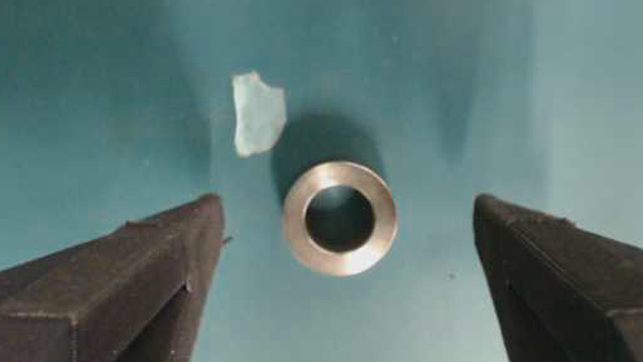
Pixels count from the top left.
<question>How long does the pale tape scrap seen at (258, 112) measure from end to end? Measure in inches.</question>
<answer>0.7</answer>
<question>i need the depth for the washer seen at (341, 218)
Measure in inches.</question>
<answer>7.3</answer>
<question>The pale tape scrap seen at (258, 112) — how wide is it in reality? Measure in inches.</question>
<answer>0.5</answer>
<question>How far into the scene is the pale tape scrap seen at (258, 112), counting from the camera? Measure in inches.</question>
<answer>7.1</answer>
